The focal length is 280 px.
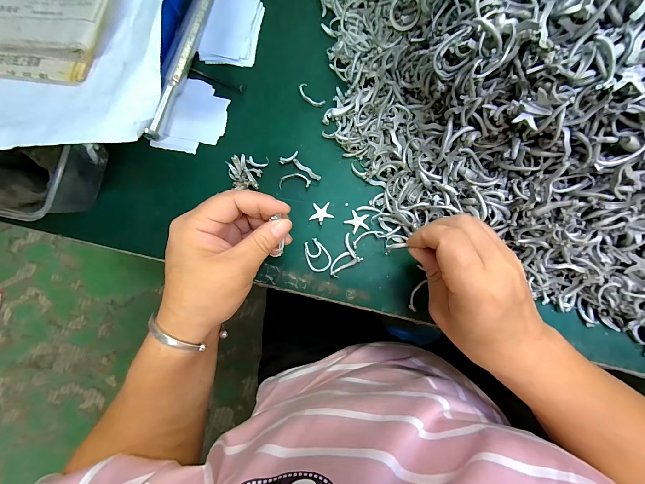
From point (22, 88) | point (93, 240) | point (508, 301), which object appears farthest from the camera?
point (93, 240)

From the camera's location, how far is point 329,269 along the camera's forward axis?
0.883 feet

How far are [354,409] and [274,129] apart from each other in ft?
0.87

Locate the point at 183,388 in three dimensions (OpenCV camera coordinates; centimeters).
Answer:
(-10.5, 11.1, 20.9)

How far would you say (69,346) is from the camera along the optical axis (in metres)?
1.04

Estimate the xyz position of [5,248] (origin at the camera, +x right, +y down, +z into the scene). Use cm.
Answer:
(-123.6, 2.4, 107.8)

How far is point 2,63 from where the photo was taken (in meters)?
0.20

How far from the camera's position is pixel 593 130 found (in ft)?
0.62

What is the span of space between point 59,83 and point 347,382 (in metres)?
0.32

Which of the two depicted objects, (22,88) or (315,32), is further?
(315,32)

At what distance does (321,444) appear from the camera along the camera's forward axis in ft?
0.56

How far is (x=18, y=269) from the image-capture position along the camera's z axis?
1.09 meters

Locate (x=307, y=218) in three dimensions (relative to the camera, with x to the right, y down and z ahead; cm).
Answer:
(-1.5, -2.3, 27.7)

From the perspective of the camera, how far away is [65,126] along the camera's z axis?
0.19m

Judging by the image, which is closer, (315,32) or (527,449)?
(527,449)

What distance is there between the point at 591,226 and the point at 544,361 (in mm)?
115

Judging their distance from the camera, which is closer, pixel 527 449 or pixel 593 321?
pixel 527 449

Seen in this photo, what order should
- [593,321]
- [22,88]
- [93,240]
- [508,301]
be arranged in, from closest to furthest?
[508,301] → [22,88] → [593,321] → [93,240]

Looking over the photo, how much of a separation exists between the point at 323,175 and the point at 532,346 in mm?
218

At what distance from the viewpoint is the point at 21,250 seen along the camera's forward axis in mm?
1085

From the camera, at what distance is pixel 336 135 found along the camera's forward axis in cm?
27.7

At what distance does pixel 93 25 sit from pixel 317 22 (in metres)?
0.21

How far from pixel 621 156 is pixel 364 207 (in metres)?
0.18
